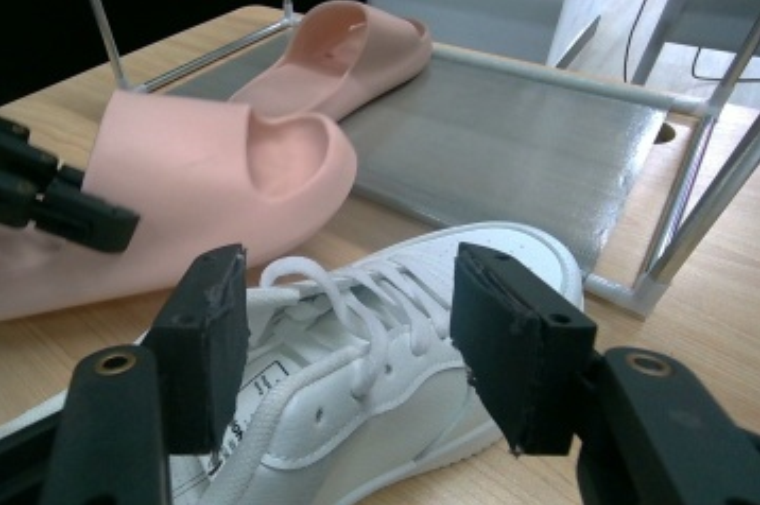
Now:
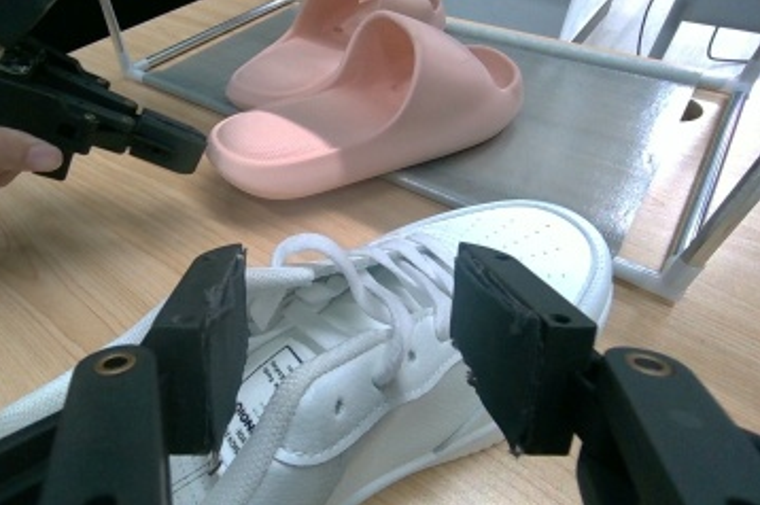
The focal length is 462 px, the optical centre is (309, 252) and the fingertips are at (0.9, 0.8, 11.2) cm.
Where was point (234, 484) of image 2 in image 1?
[224, 487]
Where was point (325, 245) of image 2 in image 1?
[310, 267]
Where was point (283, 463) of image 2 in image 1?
[268, 467]
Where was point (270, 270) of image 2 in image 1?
[259, 291]
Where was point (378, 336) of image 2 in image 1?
[358, 351]
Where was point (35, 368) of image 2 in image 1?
[36, 384]
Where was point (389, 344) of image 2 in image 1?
[366, 359]
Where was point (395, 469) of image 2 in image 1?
[378, 477]
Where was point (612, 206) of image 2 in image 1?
[588, 226]
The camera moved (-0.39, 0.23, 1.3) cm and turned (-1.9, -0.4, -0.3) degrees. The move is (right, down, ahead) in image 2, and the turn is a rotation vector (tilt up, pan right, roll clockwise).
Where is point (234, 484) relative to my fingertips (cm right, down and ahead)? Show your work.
In image 1: (224, 487)
Lens distortion: small
Without the rotation = (224, 487) rotated by (1.9, 0.4, 0.3) degrees = (227, 467)
Disparity in y = 467 − 484 = -17 px
Pixels from centre = 467 − 252 = 215 px
Depth = (focal length × move down − pixels from centre × move ahead) / disparity = (462 × 0.23 − 215 × 1.3) / (-17) = (106.26 − 279.5) / (-17) = -173.24 / (-17) = 10.2 cm
Right of the camera = (x − centre x) × depth / focal length = (234 − 309) × 10.2 / 462 = -1.7 cm
Down from the camera = (y − centre y) × depth / focal length = (484 − 252) × 10.2 / 462 = 5.1 cm
From the fingertips = (right, down, depth) − fingertips = (-1.7, 5.1, 10.2) − (0.9, 0.8, 11.2) = (-2.6, 4.3, -1.0) cm
If I closed now, would that point be between the fingertips? no
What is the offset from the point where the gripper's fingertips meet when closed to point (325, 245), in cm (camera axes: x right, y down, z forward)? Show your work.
In image 1: (310, 267)
Lens distortion: small
Without the rotation = (310, 267) rotated by (1.9, 0.4, 0.3) degrees = (313, 252)
Disparity in x = 313 − 325 = -12 px
Pixels from centre = 313 − 309 = 4 px
Depth = (focal length × move right − pixels from centre × move ahead) / disparity = (462 × (-0.39) − 4 × 1.3) / (-12) = (-180.18 − 5.2) / (-12) = -185.38 / (-12) = 15.4 cm
Right of the camera = (x − centre x) × depth / focal length = (325 − 309) × 15.4 / 462 = 0.5 cm
Down from the camera = (y − centre y) × depth / focal length = (245 − 252) × 15.4 / 462 = -0.2 cm
From the fingertips = (right, down, depth) − fingertips = (0.5, -0.2, 15.4) − (0.9, 0.8, 11.2) = (-0.4, -1.0, 4.2) cm
If I closed now, would that point be between the fingertips? no
